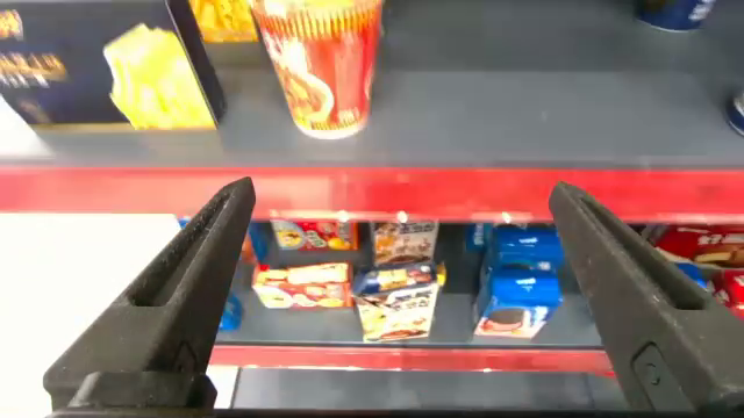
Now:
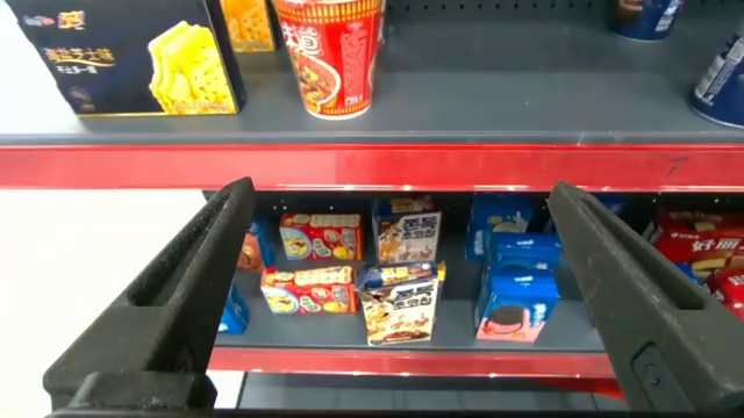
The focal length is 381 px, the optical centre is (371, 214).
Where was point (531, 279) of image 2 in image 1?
[534, 281]
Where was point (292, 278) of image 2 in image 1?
[285, 276]
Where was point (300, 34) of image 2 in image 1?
[285, 45]
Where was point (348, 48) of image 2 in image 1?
[340, 61]
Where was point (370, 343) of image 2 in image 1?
[366, 340]
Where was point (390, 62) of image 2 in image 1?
[387, 57]
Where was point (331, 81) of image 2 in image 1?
[323, 97]
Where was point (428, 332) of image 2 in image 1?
[426, 330]
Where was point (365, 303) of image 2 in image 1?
[361, 306]
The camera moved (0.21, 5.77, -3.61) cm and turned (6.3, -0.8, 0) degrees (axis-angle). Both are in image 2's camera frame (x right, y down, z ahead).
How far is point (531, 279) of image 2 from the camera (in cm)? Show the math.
Same point in image 1: (534, 281)
Lens distortion: small
With the camera's turn undone = (534, 281) rotated by (-6.3, 0.8, 0) degrees = (545, 326)
Disparity in y = 326 − 279 = 47 px
Pixels from centre = 326 − 214 = 112 px
Depth = (focal length × move down − pixels from centre × move ahead) ÷ disparity = (381 × 5.77 − 112 × (-3.61)) ÷ 47 = (2198.37 − (-404.32)) ÷ 47 = 2602.69 ÷ 47 = 55.4 cm
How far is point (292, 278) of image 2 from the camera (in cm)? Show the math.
Same point in image 1: (285, 276)
Lens distortion: small
With the camera's turn undone = (285, 276) rotated by (-6.3, 0.8, 0) degrees = (289, 320)
Disparity in y = 320 − 278 = 42 px
Pixels from centre = 320 − 214 = 106 px
Depth = (focal length × move down − pixels from centre × move ahead) ÷ disparity = (381 × 5.77 − 106 × (-3.61)) ÷ 42 = (2198.37 − (-382.66)) ÷ 42 = 2581.03 ÷ 42 = 61.5 cm
